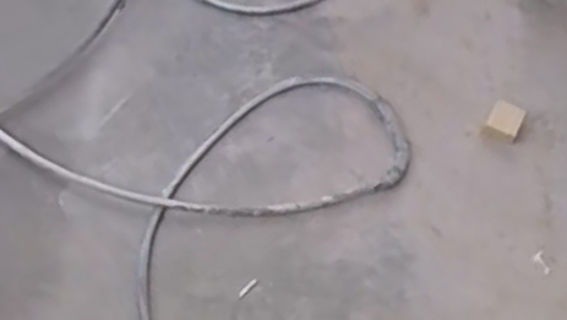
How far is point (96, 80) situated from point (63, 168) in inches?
3.32

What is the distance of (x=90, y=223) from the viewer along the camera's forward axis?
610 mm

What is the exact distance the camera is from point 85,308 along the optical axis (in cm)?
57.7

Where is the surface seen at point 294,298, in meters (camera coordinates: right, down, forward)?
(0.009, 0.110, 0.594)

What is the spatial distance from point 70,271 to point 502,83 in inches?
15.63

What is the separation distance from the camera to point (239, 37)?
0.666 meters

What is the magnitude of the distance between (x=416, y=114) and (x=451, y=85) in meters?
0.042

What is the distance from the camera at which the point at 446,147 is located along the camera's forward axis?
2.069ft

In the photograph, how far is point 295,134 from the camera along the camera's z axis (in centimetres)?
63.6

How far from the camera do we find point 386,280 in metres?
0.601

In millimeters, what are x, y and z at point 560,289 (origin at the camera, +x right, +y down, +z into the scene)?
(220, 103, 598)

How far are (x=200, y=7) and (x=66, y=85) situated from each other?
138 mm

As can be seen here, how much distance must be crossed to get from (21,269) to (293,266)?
21.9cm

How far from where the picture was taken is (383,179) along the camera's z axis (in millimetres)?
617

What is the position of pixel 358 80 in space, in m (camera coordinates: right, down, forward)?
(0.066, -0.070, 0.656)

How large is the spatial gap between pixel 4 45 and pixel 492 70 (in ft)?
1.486

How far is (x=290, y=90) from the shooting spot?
648 millimetres

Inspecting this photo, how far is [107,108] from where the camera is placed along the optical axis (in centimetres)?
64.1
